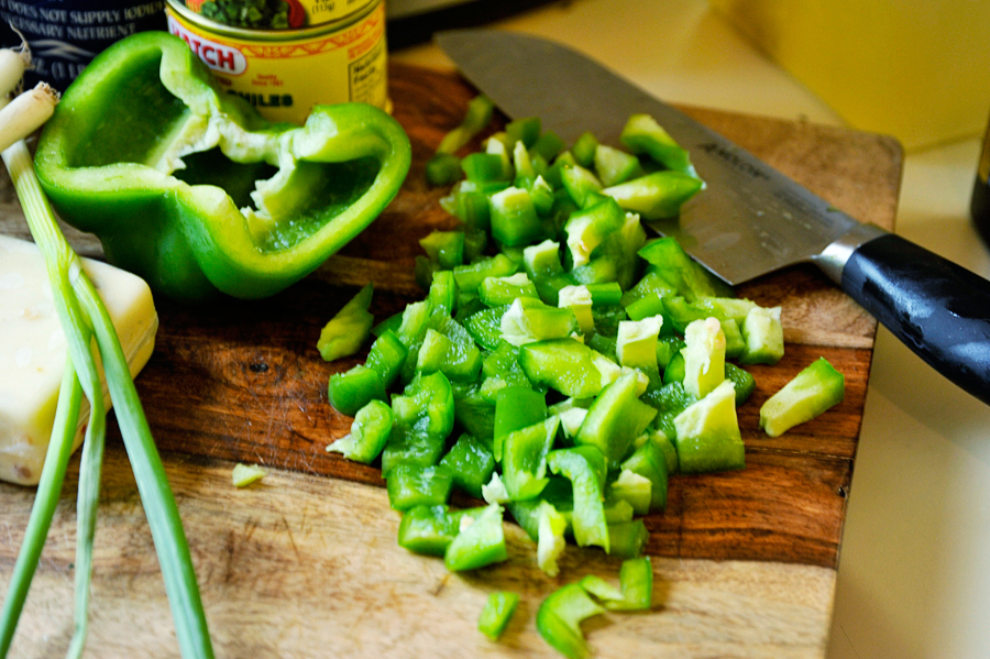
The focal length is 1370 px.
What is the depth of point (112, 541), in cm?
30.9
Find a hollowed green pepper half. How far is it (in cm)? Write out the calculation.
Pixel: (210, 174)
Edges: (42, 141), (382, 207)
Apparent span = √((382 − 42)² + (207 − 141)²) = 346 px
Physical span ≈ 9.1 cm
Distance = focal length × physical span / apparent span = 1370 × 9.1 / 346 = 36.0 cm
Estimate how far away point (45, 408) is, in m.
0.31
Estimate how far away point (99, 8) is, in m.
0.38
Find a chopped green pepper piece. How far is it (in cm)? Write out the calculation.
Pixel: (584, 491)
Edges: (574, 447), (606, 551)
Apparent span = √((606 − 574)² + (551 − 447)²) = 109 px
Physical span ≈ 2.4 cm
Distance = focal length × physical span / apparent span = 1370 × 2.4 / 109 = 30.2 cm
